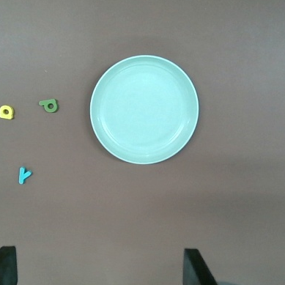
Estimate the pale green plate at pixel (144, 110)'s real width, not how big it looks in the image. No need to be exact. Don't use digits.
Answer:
twenty centimetres
